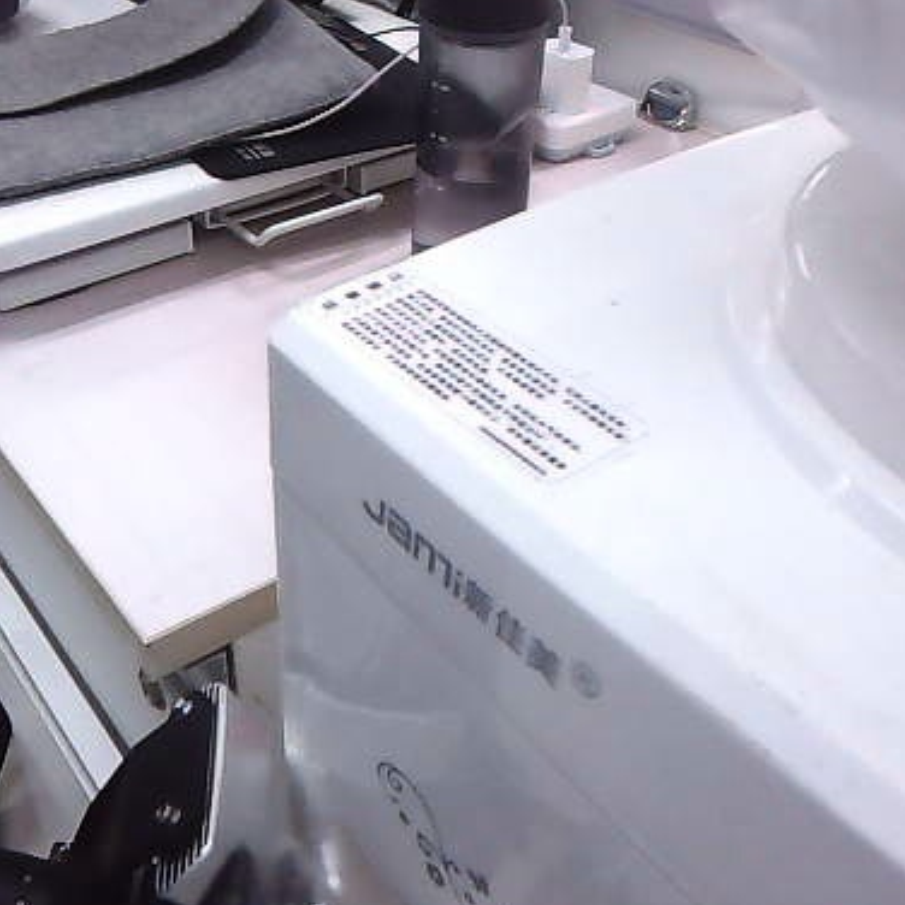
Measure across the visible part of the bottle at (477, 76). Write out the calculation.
Physical size ~ 6.5 cm
Edges: (422, 75), (540, 79)
Apparent size = sqrt((540 - 422)**2 + (79 - 75)**2) = 118 px
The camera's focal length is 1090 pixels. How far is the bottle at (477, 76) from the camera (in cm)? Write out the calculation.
Distance from the camera = focal length * physical size / apparent size = 1090 * 6.5 / 118 = 60.0 cm
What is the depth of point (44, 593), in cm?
61.4
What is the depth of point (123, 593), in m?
0.46
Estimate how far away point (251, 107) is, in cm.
69.4
